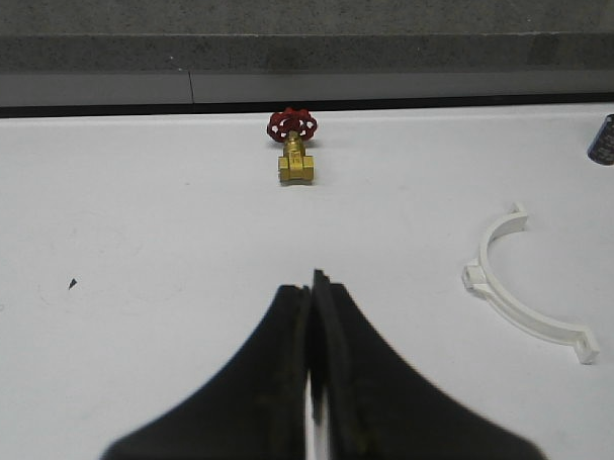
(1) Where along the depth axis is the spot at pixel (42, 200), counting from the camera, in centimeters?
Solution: 46.1 cm or so.
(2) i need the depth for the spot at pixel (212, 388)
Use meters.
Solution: That's 0.075 m.
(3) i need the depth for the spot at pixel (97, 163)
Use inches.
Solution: Maybe 19.7 in.
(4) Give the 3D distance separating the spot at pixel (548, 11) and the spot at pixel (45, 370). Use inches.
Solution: Roughly 23.4 in.
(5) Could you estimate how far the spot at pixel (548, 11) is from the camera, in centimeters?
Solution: The spot at pixel (548, 11) sits about 54.1 cm away.
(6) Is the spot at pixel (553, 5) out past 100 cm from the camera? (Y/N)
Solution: N
